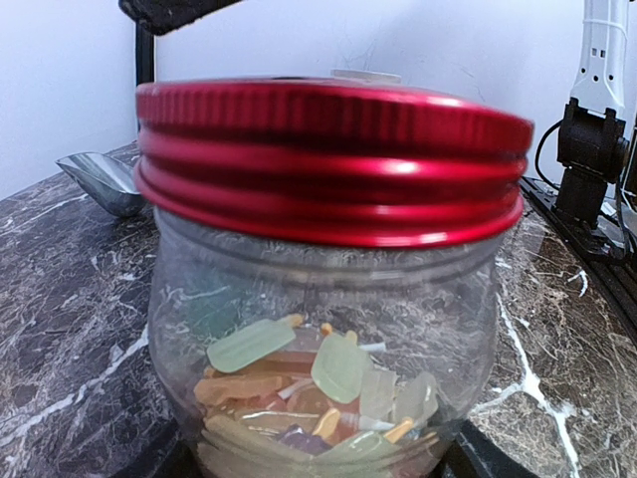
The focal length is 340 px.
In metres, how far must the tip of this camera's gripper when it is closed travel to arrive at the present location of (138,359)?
0.11

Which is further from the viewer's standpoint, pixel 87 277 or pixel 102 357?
pixel 87 277

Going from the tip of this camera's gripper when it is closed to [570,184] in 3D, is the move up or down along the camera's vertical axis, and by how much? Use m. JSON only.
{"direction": "up", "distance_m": 0.121}

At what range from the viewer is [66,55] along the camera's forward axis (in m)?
0.41

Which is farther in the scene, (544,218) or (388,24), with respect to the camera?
(388,24)

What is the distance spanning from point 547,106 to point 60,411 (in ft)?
2.36

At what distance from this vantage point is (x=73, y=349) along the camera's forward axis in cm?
15.4

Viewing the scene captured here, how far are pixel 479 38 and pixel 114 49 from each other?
0.67 metres

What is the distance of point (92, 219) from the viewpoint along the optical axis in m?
0.30

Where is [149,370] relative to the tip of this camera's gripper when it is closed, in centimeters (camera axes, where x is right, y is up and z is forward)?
(-8.3, -1.2, 5.9)

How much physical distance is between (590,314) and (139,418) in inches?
12.01

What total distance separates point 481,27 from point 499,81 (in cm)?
9.8

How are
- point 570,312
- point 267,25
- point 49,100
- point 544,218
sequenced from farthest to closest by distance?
point 267,25, point 49,100, point 544,218, point 570,312

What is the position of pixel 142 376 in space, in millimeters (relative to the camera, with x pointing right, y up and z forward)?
(-83, -68, 147)

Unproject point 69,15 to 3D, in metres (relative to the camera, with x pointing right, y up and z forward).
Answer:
(-0.404, 0.377, 0.385)

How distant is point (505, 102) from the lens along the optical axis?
492 mm

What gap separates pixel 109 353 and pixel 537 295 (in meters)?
0.29

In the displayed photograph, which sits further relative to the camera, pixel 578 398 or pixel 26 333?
pixel 26 333

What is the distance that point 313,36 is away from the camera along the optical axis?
0.53m

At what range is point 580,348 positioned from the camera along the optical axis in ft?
0.56

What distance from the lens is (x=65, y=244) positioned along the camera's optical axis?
0.25 m

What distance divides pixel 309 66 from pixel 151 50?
1.143 ft

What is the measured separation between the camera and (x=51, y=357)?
5.72 inches

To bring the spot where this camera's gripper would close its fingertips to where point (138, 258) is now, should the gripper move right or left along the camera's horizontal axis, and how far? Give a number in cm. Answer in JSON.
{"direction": "left", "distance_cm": 13.5}

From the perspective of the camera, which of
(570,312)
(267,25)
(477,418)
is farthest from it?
(267,25)

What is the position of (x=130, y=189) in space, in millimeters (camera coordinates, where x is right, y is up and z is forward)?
(-166, 47, 285)

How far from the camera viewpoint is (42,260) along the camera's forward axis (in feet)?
0.74
